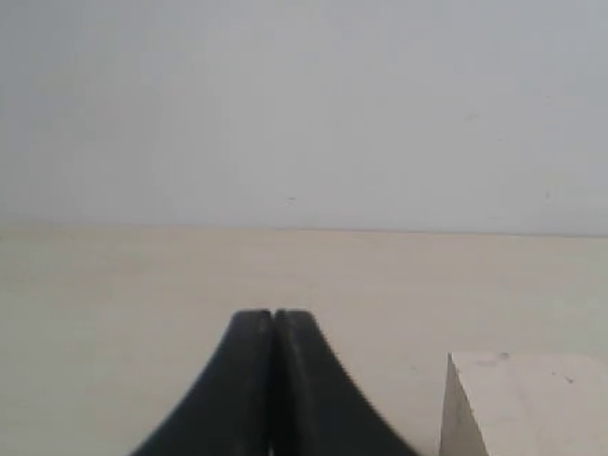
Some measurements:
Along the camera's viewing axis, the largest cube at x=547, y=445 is 308mm out.
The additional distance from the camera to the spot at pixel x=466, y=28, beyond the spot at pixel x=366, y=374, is 128mm.
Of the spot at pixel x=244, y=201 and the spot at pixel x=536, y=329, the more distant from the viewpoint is the spot at pixel x=244, y=201.
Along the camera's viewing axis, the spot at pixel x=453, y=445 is 365mm out.
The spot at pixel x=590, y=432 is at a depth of 314mm.
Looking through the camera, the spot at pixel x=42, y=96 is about 654mm away.
